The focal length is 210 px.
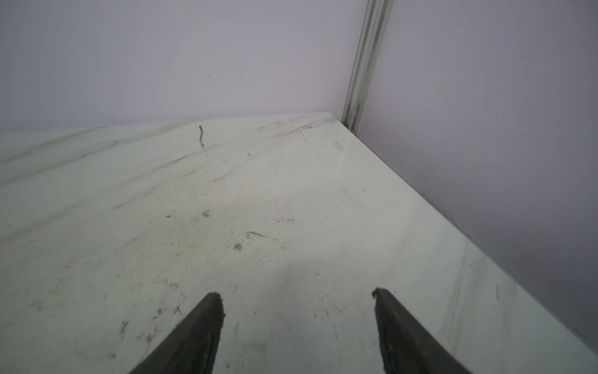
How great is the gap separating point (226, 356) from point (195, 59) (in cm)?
36.6

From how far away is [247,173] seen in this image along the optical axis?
28.9cm

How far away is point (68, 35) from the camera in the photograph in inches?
10.55

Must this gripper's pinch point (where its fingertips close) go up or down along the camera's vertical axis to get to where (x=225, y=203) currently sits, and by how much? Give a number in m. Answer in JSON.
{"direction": "up", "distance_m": 0.026}

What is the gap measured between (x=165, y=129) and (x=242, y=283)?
0.938 ft

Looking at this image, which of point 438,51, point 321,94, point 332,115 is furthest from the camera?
point 332,115

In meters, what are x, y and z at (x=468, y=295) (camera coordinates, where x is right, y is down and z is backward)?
(0.163, 0.100, -0.196)

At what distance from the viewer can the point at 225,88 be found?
1.229 feet

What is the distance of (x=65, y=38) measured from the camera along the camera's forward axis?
0.879 feet

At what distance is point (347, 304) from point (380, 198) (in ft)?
0.483

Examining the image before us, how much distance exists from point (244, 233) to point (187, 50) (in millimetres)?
285

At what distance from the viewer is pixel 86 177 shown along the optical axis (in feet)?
0.818

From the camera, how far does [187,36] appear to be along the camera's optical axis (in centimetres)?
31.3

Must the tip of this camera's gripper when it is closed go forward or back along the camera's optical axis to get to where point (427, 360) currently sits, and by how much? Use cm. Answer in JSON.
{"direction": "back", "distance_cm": 3.7}

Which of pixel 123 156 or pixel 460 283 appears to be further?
pixel 123 156

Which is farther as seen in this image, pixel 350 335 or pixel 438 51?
pixel 438 51

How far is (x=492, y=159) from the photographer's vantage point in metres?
0.267

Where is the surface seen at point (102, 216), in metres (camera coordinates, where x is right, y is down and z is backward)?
(-0.196, 0.034, -0.213)

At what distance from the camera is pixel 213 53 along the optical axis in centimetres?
33.8

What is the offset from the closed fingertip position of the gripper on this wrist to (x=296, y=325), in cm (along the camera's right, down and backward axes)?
(0.2, 5.4, -6.8)

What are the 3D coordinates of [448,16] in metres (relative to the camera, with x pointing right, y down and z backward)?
(0.213, -0.213, -0.290)

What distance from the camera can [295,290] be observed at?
18.1cm

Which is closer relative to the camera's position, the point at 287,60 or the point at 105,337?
the point at 105,337

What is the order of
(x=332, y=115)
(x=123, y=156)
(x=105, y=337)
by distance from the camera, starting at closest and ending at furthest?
1. (x=105, y=337)
2. (x=123, y=156)
3. (x=332, y=115)

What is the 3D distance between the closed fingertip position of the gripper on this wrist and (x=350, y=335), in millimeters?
100

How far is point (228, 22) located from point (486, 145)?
15.78 inches

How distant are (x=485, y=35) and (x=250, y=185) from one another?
0.340 m
